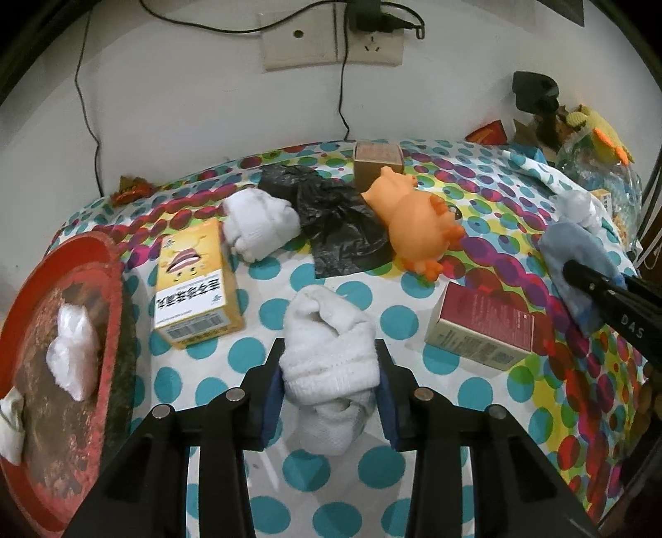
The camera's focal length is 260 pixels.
(1) Find the rolled white sock in the camera frame (x right, y down, z forward) and report its coordinates in millimeters.
Solution: (-1, 27, 99)
(2) What would the coordinates of the orange toy be in the camera's reference frame (x right, y down, z forward), in millimeters?
Solution: (54, -35, 146)
